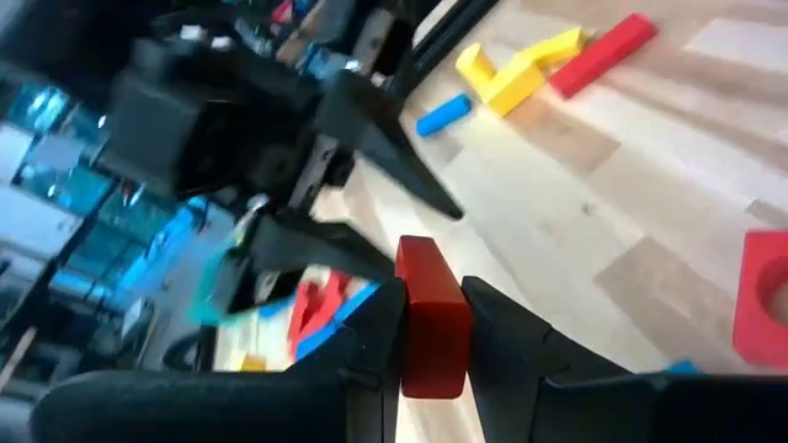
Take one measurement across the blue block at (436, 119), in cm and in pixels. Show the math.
Actual size ≈ 7.8 cm
Edges: (416, 131), (471, 99)
Size in the image = √((471 - 416)² + (131 - 99)²) = 64 px
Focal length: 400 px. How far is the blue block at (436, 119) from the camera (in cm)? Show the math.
Distance = focal length × actual size / size in the image = 400 × 7.8 / 64 = 48.8 cm
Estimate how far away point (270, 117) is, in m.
0.192
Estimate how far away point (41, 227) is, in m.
3.812
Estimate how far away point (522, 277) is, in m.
0.311
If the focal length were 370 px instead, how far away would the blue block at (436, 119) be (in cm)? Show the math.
Distance = focal length × actual size / size in the image = 370 × 7.8 / 64 = 45.1 cm
